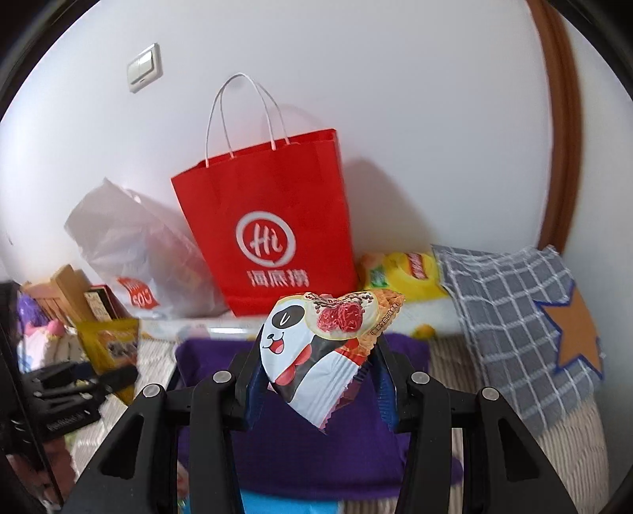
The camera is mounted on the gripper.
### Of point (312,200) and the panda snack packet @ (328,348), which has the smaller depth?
the panda snack packet @ (328,348)

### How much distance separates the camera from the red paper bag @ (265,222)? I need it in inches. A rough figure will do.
about 12 in

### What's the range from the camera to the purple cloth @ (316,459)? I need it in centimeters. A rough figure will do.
about 21 cm

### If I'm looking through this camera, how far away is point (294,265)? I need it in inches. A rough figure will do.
about 13 in

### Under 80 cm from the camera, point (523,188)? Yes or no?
yes

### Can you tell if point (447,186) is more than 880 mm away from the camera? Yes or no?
no

